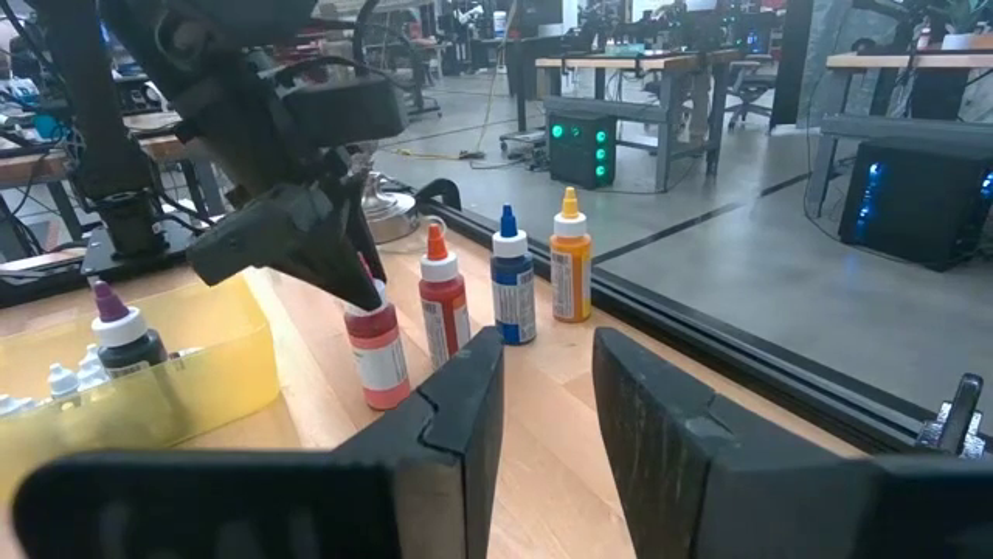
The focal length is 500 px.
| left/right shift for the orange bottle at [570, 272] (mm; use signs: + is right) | +56 |
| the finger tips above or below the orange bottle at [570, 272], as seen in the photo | below |
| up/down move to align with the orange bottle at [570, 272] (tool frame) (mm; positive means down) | +93 |
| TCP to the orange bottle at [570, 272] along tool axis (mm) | 319 |
